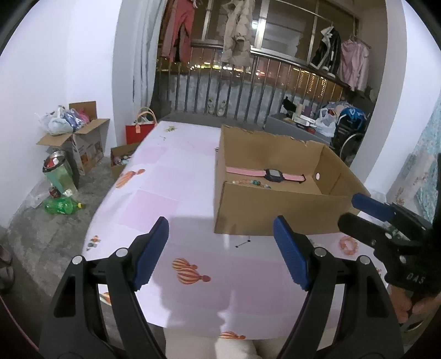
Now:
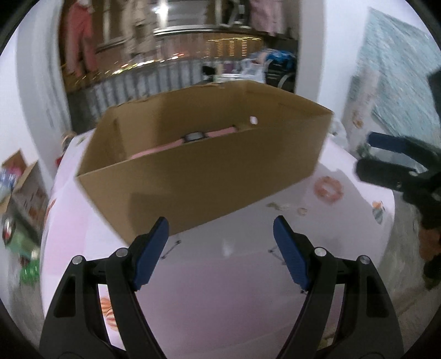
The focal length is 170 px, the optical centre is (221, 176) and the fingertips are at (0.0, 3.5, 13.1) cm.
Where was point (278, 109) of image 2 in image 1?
[337, 178]
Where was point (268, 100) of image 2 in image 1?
[334, 168]
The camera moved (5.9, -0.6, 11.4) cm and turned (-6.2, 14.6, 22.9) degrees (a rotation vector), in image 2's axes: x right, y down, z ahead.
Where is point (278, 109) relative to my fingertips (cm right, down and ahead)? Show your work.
Match in image 1: (337, 178)
Lens distortion: too large to triangulate
Estimated depth ≈ 28.7 cm
Right of the camera ≈ 10.5 cm
Down from the camera ≈ -12.5 cm
From the fingertips = (right, down, depth) − fingertips = (10.5, -12.5, 28.7) − (0.0, 3.5, 13.1) = (10.5, -16.0, 15.6) cm
Would the fingertips close on that exact spot? no
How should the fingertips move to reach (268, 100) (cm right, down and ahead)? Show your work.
Match in image 1: (334, 168)
Lens distortion: too large to triangulate
Estimated depth ≈ 29.9 cm
Right of the camera ≈ 9.1 cm
Down from the camera ≈ -14.8 cm
From the fingertips = (right, down, depth) − fingertips = (9.1, -14.8, 29.9) − (0.0, 3.5, 13.1) = (9.1, -18.3, 16.8) cm
Would the fingertips close on that exact spot? no
